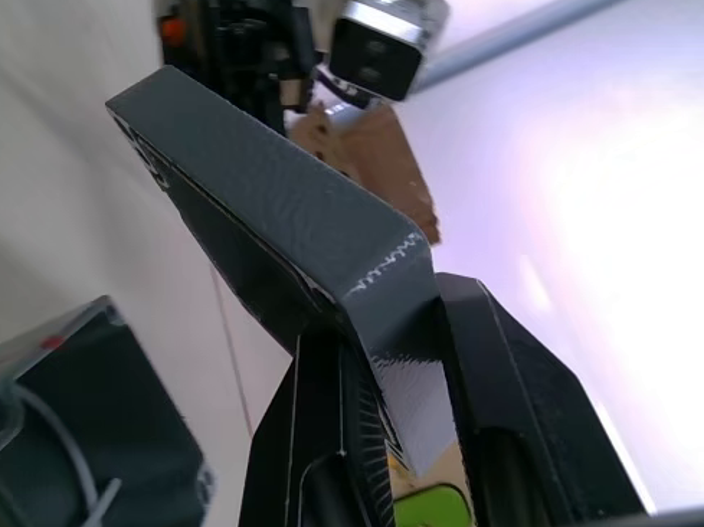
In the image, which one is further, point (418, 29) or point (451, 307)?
point (418, 29)

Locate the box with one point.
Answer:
[33,421]

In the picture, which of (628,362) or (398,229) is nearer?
(398,229)

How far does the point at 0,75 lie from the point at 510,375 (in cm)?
21.0

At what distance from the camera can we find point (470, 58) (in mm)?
851

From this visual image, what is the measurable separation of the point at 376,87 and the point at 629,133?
72.2 cm

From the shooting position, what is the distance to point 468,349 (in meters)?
0.071

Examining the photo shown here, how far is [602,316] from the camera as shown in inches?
31.37

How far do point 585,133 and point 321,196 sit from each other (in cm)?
84.1

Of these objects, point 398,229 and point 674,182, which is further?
point 674,182

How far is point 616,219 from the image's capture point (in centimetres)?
80.8

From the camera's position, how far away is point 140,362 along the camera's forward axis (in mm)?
182

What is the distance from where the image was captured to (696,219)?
791 mm

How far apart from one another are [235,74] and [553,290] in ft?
2.291

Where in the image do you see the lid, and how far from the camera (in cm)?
[264,206], 7.7 cm

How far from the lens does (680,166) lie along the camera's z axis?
80.2cm

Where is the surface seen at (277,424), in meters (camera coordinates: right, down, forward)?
(-0.009, 0.020, 0.071)

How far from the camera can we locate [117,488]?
0.552 ft

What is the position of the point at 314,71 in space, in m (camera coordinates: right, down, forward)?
(-0.014, -0.072, 0.215)
